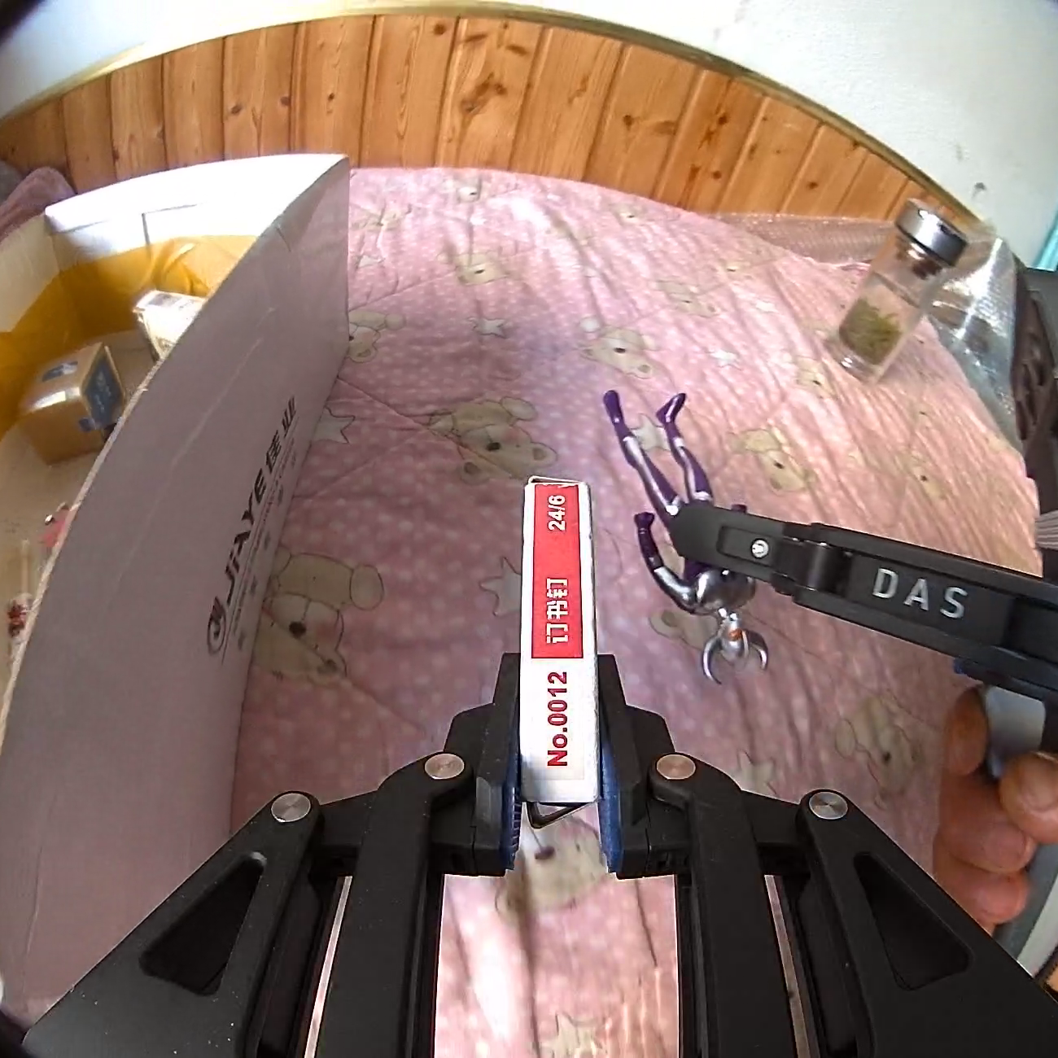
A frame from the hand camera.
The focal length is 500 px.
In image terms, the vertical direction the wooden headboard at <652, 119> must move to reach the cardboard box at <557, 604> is down.
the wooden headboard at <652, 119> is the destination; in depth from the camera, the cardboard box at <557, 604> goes farther
